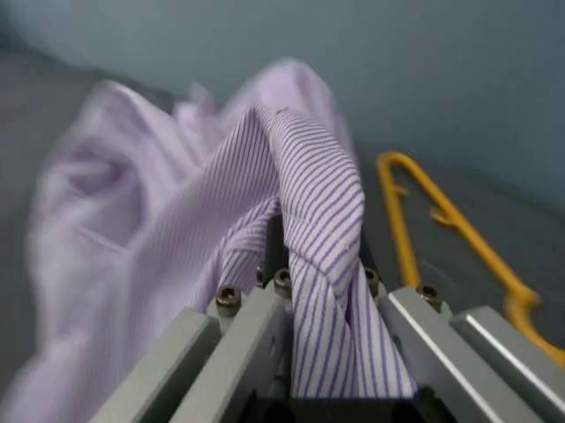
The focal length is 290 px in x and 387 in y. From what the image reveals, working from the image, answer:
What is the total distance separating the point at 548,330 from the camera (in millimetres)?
252

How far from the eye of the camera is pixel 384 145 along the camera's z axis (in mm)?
488

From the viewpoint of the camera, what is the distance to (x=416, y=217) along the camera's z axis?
0.36 metres

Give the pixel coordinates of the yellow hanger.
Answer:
(396,219)

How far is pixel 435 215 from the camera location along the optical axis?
0.35 m

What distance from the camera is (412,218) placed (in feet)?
1.16
